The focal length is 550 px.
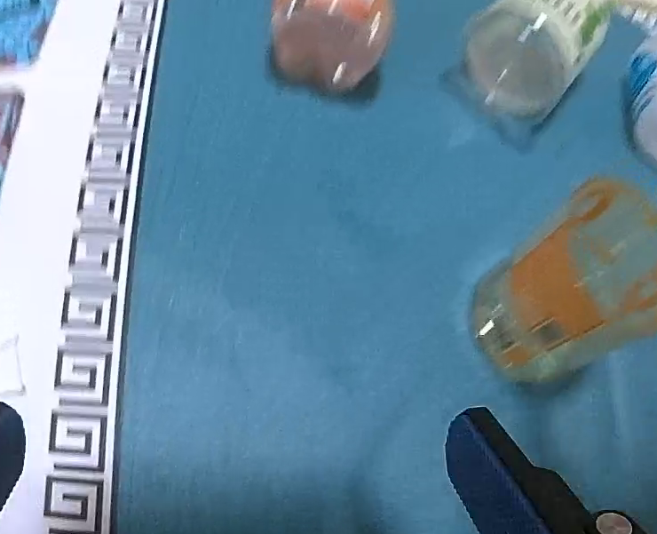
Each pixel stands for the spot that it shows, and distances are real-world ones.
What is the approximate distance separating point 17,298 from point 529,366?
21.3cm

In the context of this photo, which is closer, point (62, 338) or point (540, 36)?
point (62, 338)

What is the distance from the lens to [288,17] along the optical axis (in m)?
0.233

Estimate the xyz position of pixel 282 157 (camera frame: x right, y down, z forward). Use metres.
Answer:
(-0.021, -0.051, 0.251)

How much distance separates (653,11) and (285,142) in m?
0.771

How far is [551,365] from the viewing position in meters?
0.212

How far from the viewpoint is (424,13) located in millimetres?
322

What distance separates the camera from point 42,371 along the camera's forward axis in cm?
18.7

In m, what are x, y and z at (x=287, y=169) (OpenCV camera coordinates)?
(-0.018, -0.045, 0.249)

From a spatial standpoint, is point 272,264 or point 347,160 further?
point 347,160

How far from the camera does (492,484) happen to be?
96mm

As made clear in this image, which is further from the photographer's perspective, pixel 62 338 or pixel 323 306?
pixel 323 306

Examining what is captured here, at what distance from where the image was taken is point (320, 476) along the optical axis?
19.8 cm

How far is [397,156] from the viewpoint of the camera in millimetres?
267

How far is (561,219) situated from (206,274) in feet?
0.460

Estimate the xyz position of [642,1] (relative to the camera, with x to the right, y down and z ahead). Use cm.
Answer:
(52.3, -41.2, 70.0)

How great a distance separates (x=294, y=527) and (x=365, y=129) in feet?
0.612

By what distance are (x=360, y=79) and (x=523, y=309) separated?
0.138m

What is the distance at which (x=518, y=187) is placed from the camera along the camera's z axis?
27.9 cm

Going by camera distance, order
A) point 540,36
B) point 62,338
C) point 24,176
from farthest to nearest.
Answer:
point 540,36, point 24,176, point 62,338

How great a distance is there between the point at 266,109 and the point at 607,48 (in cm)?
28.9

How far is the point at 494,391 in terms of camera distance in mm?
230

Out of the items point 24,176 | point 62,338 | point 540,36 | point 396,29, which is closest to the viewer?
point 62,338
